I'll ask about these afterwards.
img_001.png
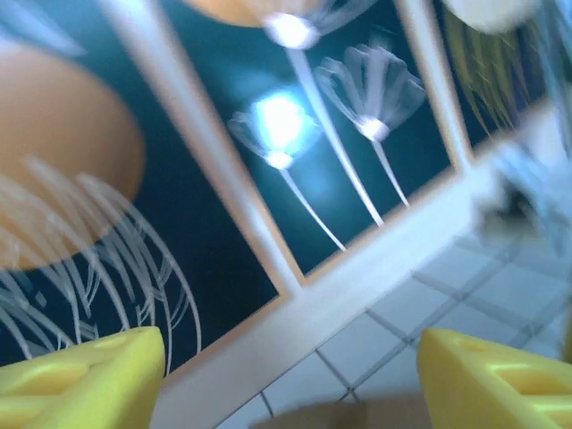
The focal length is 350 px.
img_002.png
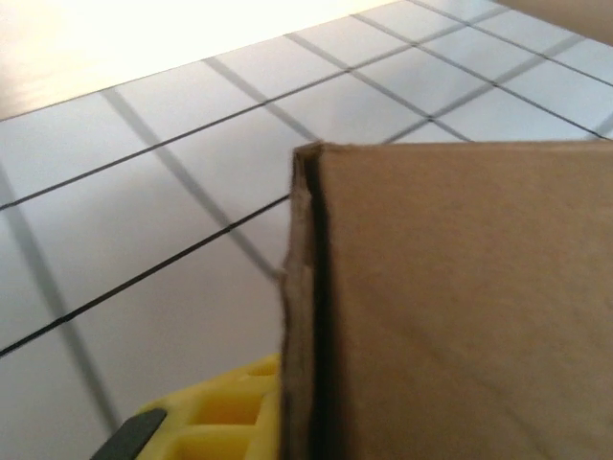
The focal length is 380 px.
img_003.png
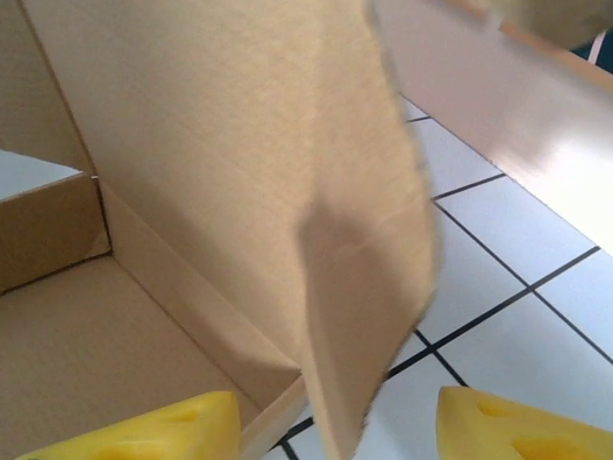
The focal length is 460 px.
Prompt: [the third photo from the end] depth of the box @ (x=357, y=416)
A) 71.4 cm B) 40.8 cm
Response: B) 40.8 cm

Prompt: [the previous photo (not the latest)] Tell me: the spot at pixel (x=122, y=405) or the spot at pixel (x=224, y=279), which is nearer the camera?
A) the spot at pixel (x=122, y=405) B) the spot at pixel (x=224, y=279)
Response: A) the spot at pixel (x=122, y=405)

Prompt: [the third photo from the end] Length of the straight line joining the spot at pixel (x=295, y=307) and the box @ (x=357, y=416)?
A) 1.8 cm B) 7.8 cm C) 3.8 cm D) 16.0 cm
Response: D) 16.0 cm

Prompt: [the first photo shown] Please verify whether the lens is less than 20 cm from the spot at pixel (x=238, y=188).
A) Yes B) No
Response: B) No

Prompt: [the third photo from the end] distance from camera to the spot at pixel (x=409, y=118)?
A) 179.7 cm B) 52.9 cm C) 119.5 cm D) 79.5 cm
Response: B) 52.9 cm

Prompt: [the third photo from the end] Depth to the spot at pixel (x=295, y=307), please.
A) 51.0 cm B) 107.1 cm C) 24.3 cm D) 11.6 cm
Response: A) 51.0 cm

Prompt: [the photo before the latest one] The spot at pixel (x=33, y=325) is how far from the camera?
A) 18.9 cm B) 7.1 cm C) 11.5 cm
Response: A) 18.9 cm

